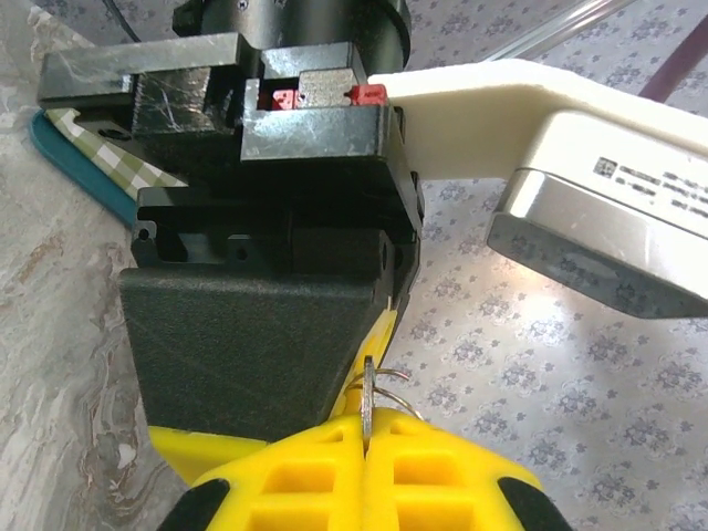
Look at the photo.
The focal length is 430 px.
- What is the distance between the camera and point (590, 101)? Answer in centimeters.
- The camera is 7.5 centimeters from point (590, 101).
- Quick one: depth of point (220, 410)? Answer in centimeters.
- It's roughly 8.7 centimeters from the lens.
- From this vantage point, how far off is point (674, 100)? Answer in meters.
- The camera is 0.671 meters from point (674, 100).
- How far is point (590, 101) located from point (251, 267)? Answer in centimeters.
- I'd say 7.3 centimeters.
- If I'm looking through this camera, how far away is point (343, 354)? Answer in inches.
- 3.3 inches, roughly.
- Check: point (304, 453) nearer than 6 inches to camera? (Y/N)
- Y
